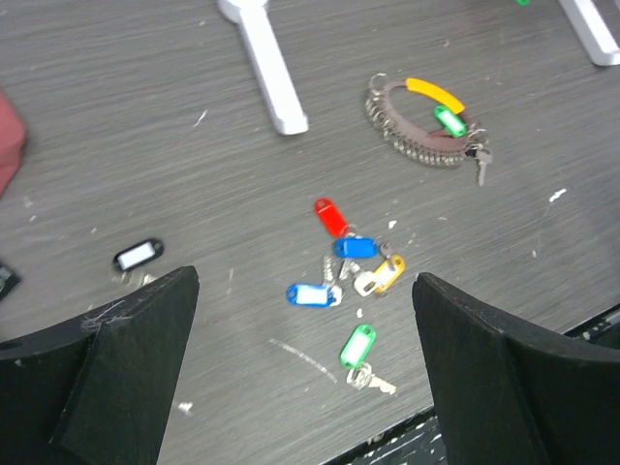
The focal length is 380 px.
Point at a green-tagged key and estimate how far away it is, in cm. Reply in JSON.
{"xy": [360, 341], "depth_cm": 38.3}
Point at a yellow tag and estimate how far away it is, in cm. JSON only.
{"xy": [418, 86], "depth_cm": 47.3}
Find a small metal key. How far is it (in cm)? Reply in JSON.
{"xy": [482, 155], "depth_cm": 46.9}
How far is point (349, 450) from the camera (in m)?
0.362
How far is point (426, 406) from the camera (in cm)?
38.6
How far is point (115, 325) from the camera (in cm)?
8.9
